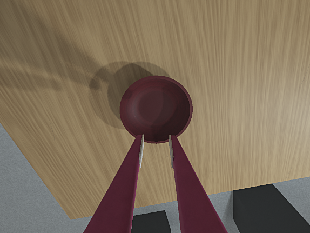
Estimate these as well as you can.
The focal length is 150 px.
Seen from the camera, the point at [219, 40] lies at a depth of 15.5 centimetres.
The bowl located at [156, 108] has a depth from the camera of 18.1 centimetres.
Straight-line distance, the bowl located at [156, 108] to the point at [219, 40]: 10.1 centimetres.
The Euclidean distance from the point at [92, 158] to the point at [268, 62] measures 25.2 centimetres.
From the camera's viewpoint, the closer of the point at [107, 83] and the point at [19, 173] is the point at [107, 83].
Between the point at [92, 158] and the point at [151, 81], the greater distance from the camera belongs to the point at [92, 158].
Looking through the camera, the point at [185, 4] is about 14.2 centimetres away.
